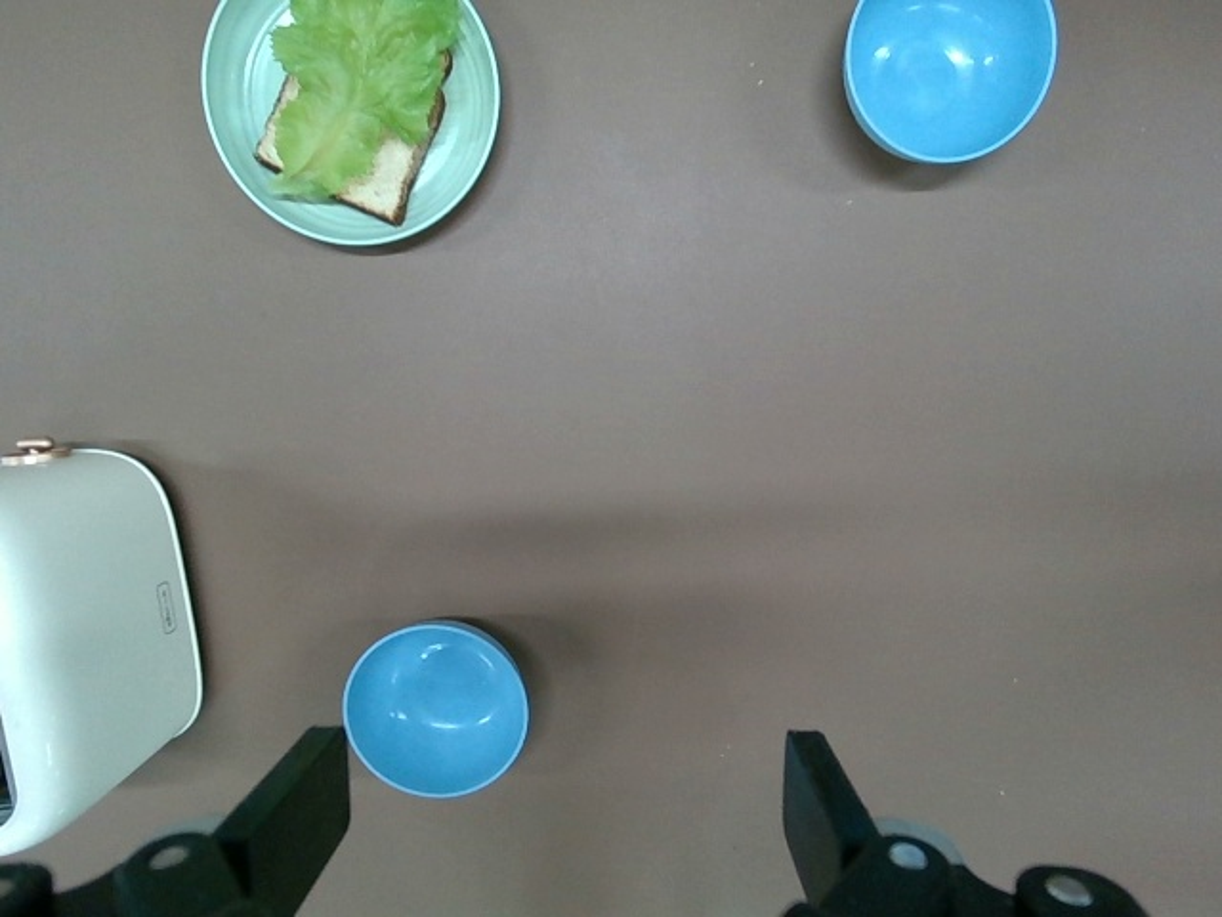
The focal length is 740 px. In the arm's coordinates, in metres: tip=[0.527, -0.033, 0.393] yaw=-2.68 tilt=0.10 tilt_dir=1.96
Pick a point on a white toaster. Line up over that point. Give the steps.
White toaster: at (100, 648)
Where the gripper would land: (606, 449)
Gap right in the image ≈ -0.321 m
Gap up in the image ≈ -0.102 m
Image right, in the arm's axes = (cos(yaw), sin(yaw)) = (cos(-2.68), sin(-2.68)) = (-0.895, -0.445)
Image up, in the arm's axes = (-sin(yaw), cos(yaw)) = (0.445, -0.895)
Move = gap right · image right + gap up · image up = -0.321 · (-0.895, -0.445) + (-0.102) · (0.445, -0.895) = (0.242, 0.234) m
New position = tip + move = (0.527, -0.033) + (0.242, 0.234) = (0.769, 0.201) m
Length of the move = √(0.242² + 0.234²) = 0.337 m
Lined up before the move (within 0.02 m)? 0.337 ≥ 0.02, so no
